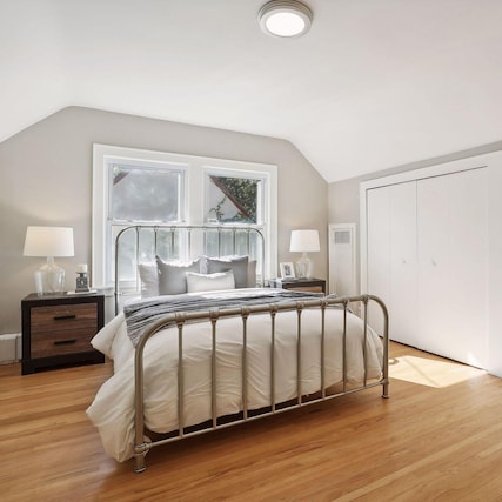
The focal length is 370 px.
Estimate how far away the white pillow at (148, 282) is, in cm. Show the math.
Opposite edges: (146, 262), (150, 297)
Actual size: about 33.3 cm
Apparent size = sqrt((150 - 146)^2 + (297 - 262)^2) = 35 px
Depth = focal length * actual size / apparent size = 370 * 33.3 / 35 = 352.0 cm
